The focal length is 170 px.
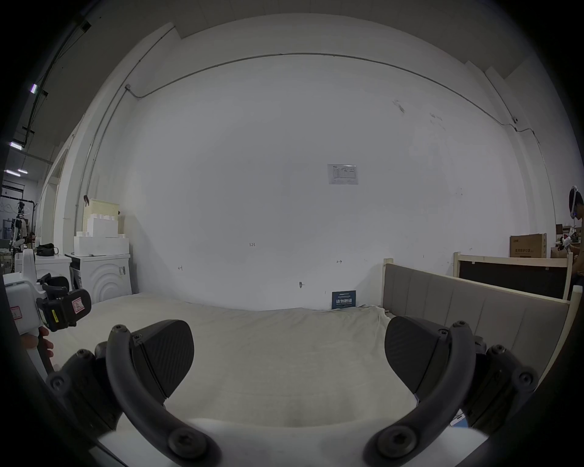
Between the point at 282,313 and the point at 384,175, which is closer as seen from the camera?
the point at 282,313

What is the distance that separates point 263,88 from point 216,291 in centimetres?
188.2

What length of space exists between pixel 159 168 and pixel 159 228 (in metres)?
0.602

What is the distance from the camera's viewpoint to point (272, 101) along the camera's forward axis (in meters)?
1.254

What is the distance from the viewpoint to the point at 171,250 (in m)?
1.224

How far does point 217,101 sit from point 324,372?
2.173 m

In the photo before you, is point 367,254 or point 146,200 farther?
point 146,200

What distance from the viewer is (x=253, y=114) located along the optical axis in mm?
1254

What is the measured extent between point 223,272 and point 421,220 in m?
1.604

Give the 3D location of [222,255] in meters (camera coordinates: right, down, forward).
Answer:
(-0.511, 0.158, 1.201)

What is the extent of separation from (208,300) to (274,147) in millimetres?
1295

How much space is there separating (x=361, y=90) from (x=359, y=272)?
1696 millimetres

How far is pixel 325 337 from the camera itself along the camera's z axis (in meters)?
0.716

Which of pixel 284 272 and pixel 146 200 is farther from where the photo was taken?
pixel 146 200

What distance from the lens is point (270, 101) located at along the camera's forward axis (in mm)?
1255

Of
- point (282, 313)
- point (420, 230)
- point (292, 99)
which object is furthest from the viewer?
point (292, 99)

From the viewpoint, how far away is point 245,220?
120.7 centimetres

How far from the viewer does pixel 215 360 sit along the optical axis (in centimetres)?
51.1

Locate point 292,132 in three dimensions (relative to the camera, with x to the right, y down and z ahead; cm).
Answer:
(0.1, -80.6, 122.5)

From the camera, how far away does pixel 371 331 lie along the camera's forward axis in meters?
0.704

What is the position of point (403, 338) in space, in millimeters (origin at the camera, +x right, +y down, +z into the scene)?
(56, 53, 64)

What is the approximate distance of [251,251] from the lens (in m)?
1.193

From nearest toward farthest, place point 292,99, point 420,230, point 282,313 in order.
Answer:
point 282,313 < point 420,230 < point 292,99
